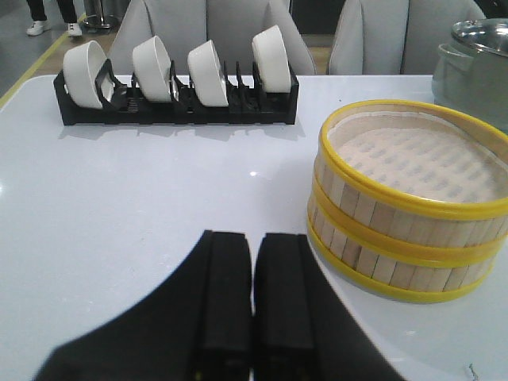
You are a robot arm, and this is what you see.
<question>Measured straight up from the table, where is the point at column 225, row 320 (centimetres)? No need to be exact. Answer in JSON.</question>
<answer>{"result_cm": 27}</answer>
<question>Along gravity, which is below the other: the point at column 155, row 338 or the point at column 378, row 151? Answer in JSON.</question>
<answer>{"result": "point at column 378, row 151"}</answer>
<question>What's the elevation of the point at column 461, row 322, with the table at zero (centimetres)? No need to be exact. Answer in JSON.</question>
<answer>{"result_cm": 0}</answer>
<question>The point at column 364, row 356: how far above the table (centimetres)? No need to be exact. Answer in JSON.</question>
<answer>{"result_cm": 28}</answer>
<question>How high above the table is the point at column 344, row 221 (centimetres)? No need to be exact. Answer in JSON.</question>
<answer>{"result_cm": 7}</answer>
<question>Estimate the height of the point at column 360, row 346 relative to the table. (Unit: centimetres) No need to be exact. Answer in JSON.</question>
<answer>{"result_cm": 27}</answer>
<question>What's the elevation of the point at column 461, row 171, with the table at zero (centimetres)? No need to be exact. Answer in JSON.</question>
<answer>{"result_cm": 9}</answer>
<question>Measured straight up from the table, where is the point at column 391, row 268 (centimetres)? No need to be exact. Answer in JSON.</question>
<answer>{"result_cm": 4}</answer>
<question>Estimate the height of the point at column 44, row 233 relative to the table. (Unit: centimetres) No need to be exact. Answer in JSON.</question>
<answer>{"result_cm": 0}</answer>
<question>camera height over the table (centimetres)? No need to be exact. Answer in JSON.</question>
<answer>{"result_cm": 34}</answer>
